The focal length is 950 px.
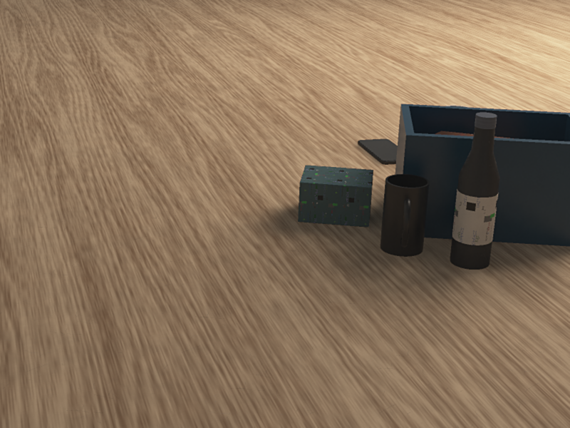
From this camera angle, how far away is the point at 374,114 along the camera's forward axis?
225.2 cm

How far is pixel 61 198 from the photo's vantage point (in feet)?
5.381

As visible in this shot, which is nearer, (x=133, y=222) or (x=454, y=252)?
(x=454, y=252)

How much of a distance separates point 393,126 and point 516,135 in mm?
532

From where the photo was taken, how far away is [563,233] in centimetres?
151.2

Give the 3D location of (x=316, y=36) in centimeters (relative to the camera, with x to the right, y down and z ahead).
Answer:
(10.7, -60.1, 319.6)

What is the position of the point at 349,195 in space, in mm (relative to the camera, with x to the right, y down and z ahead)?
(106, -30, 1549)

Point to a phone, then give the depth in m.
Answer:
(380, 150), 1.952 m

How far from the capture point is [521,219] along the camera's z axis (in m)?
1.509

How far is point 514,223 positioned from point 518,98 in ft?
3.377

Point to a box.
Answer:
(335,195)

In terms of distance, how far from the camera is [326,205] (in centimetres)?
156.0

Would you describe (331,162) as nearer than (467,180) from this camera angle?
No

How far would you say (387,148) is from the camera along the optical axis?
1968 millimetres

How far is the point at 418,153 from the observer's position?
58.40 inches

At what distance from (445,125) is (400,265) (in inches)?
13.52

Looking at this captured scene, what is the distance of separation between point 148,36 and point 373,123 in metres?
1.176

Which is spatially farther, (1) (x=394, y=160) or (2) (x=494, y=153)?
(1) (x=394, y=160)

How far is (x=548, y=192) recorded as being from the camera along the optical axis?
1.490 m
